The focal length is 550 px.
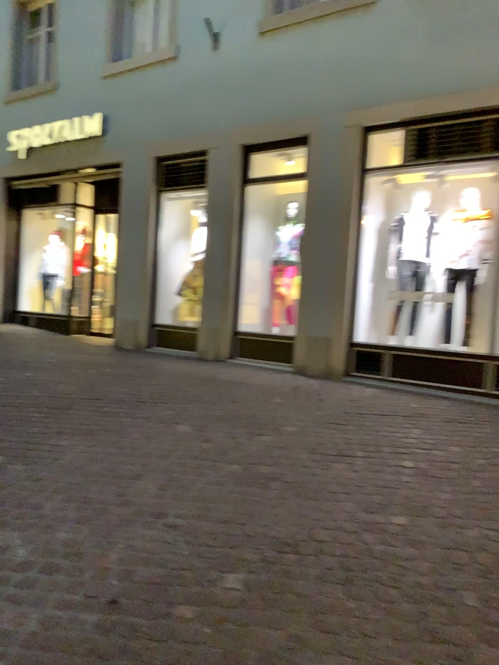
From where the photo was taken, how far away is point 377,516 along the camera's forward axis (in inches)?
109

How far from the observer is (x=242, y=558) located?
2359 millimetres

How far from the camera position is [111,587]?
84.1 inches

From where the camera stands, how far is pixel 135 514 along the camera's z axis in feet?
8.94

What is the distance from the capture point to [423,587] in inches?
86.6

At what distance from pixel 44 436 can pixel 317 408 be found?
85.1 inches

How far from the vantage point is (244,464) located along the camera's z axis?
3.38 meters

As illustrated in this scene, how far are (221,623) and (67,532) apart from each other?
94 cm

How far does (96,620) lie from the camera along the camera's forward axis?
195 centimetres

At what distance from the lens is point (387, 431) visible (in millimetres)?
4039

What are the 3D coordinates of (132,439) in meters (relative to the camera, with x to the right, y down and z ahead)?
(-0.79, 0.78, 3.76)

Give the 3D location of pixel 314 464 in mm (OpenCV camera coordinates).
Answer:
(407, 863, 3400)

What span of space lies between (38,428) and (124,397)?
975 mm

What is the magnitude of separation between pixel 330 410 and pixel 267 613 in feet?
8.64

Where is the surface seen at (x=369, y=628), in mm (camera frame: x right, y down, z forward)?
(424, 1069, 1939)

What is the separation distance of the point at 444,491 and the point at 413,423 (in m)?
1.21

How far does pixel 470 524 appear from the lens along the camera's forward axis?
8.90 feet
